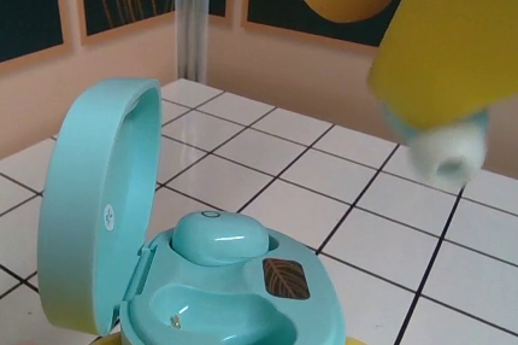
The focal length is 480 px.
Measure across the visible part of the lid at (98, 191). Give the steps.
Real size: about 4.7 cm
Endpoints: (74, 329), (119, 79)
Size in pixels = sqrt((119 - 74)^2 + (329 - 79)^2) = 254 px
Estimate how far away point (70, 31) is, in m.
0.65
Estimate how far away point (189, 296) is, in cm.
8.6
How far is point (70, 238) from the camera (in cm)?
7.5
